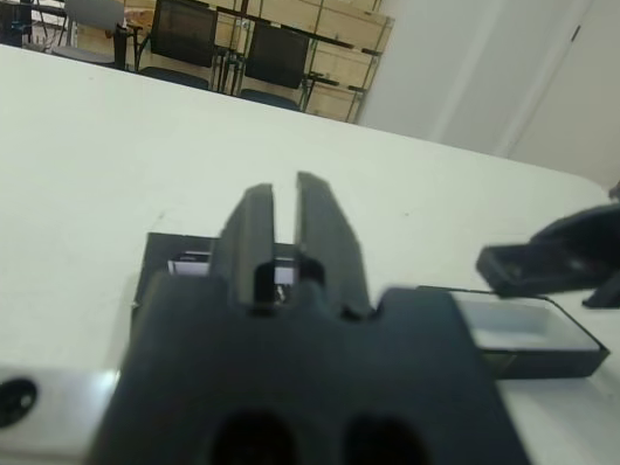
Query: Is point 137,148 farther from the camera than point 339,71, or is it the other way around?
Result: Point 339,71
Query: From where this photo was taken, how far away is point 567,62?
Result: 91.4 in
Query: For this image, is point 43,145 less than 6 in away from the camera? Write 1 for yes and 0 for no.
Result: 0
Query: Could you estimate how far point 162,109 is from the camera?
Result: 17.5 in
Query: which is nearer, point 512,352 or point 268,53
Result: Point 512,352
